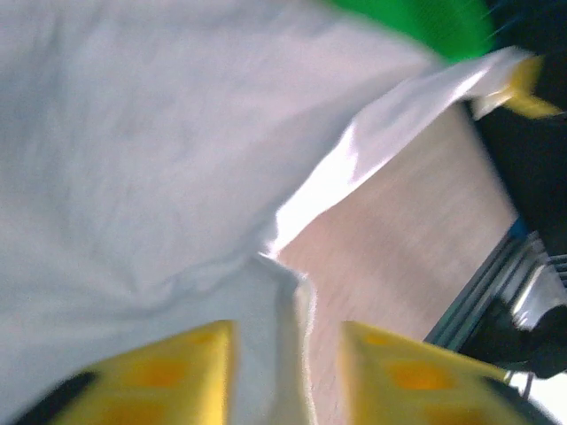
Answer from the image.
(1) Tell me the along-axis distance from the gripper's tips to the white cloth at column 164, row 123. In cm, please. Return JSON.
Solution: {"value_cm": 28.1}
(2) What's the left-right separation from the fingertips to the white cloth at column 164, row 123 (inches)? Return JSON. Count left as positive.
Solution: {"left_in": 5.0}
